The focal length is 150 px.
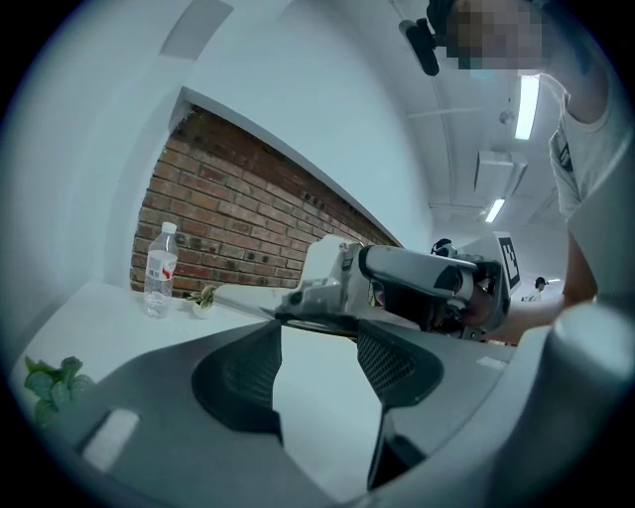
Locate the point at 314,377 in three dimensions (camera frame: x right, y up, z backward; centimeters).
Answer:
(-1.2, -27.8, -27.4)

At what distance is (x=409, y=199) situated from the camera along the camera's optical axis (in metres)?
1.735

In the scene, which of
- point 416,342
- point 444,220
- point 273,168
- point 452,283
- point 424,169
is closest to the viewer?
point 416,342

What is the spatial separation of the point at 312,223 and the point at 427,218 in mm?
3250

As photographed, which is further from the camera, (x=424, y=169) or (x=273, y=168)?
(x=424, y=169)

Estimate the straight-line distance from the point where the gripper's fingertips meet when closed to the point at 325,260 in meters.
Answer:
0.048

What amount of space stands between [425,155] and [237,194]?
2.961 metres

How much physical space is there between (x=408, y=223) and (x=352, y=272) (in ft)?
7.035

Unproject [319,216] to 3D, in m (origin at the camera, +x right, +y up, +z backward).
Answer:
(0.004, 0.221, -0.933)

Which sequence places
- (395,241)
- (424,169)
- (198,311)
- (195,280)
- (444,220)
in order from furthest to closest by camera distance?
(444,220)
(424,169)
(395,241)
(195,280)
(198,311)

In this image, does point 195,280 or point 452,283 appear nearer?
point 452,283

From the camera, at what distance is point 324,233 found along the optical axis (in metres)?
0.988

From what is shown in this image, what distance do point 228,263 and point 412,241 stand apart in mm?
2474

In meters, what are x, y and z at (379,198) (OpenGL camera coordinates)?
(0.497, 0.437, -1.155)

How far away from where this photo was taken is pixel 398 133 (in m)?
1.261

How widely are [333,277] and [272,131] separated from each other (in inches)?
25.43

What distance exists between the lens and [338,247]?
124 mm

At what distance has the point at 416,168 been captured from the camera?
1.833m

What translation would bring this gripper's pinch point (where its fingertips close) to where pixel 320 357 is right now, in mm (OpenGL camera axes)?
(-3, -229, -241)

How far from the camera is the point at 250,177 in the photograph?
0.603 metres

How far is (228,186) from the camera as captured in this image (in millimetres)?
550

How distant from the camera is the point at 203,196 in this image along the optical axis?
49.3 centimetres

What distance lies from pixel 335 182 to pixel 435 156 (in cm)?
252.1

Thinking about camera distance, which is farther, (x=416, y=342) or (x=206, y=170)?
(x=206, y=170)

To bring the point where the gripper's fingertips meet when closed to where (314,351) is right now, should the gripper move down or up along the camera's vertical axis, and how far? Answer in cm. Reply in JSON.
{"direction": "down", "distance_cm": 22.3}

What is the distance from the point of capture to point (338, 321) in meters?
0.103

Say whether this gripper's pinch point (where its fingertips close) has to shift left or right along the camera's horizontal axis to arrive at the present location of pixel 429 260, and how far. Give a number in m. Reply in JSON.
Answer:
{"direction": "right", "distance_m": 0.076}
